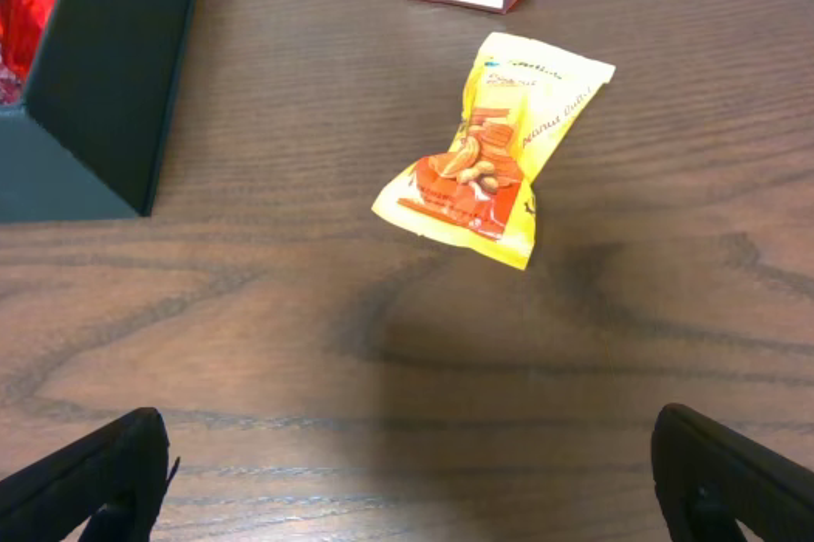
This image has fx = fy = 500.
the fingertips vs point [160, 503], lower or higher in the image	Higher.
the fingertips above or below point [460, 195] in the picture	Below.
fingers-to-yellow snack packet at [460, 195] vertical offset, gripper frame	Up by 1.3 cm.
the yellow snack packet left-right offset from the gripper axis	Right by 2.2 cm.
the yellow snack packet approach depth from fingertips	11.8 cm.
